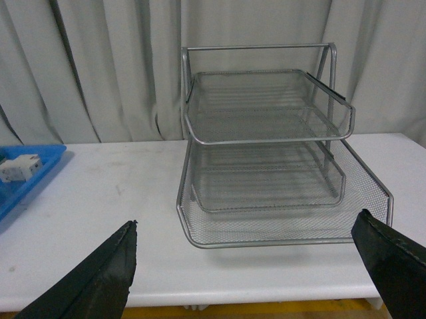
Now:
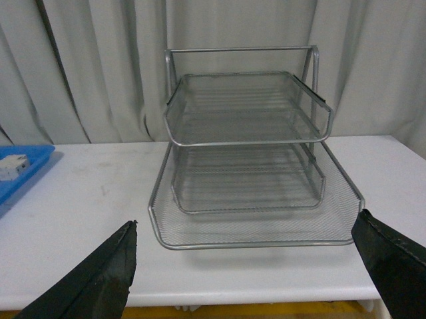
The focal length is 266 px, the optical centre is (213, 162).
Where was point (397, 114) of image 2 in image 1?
[408, 112]
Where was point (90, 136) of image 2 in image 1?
[100, 135]
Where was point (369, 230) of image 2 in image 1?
on the gripper
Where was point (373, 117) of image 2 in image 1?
[385, 115]
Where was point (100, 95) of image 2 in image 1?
[111, 94]
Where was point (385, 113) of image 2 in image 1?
[396, 111]
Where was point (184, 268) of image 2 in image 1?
[207, 267]
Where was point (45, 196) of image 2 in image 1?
[60, 196]
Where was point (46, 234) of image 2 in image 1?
[64, 234]
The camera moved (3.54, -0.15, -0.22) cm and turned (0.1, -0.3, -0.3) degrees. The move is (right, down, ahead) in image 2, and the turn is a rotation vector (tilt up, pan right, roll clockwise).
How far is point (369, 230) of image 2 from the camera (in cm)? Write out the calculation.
Same point in image 1: it moves with the camera, so can't triangulate
Depth by eye ≈ 8.9 cm
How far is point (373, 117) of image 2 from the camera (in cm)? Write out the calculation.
Same point in image 1: (385, 115)
Lens distortion: small
Corrected for the turn = (385, 115) rotated by (-0.1, 0.3, 0.3) degrees = (387, 116)
Parallax in x = 387 - 373 = 14 px
Pixels from centre = 387 - 213 = 174 px
Depth = (focal length * move right - pixels from centre * move ahead) / parallax = (266 * 3.54 - 174 * (-0.22)) / 14 = (941.64 - (-38.28)) / 14 = 979.92 / 14 = 70.0 cm
